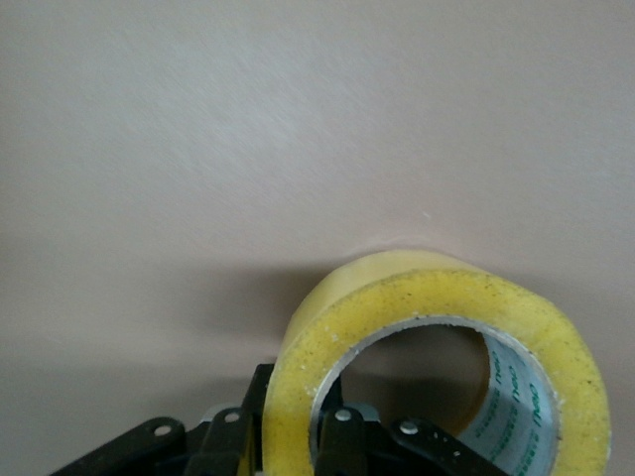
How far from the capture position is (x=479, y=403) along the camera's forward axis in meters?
0.17

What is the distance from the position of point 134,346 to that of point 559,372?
0.17 metres

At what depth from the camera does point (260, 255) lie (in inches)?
6.61

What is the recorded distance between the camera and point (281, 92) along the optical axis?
0.16 metres

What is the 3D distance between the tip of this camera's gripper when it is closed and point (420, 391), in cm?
5.4

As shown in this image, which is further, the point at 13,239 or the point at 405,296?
the point at 13,239

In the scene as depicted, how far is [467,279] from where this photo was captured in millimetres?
111

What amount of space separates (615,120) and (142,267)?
212 mm

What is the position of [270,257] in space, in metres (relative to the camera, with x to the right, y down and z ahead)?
(-0.022, 0.007, 0.168)

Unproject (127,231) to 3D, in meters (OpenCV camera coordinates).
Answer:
(-0.084, -0.005, 0.167)

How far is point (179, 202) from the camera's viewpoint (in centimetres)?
16.5

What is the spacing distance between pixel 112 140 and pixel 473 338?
0.18 metres

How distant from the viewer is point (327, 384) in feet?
0.38

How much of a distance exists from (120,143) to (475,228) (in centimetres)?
15.7

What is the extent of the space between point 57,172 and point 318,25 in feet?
0.42

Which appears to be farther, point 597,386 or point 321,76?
point 321,76

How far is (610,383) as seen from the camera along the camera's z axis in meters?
0.17

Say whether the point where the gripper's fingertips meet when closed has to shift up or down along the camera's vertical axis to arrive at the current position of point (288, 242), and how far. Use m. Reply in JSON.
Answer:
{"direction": "up", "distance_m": 0.062}

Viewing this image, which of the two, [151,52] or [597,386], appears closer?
[597,386]

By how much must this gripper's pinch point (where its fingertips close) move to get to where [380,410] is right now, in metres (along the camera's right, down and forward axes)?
(0.037, 0.011, 0.004)

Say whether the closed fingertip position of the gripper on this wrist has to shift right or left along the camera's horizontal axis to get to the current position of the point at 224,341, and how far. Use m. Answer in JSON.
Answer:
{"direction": "left", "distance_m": 0.033}

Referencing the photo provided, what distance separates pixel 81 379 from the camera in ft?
0.57

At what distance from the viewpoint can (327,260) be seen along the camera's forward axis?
0.17m

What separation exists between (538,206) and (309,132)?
0.340 ft

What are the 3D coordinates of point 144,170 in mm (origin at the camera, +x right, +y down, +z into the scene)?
(-75, -31, 164)
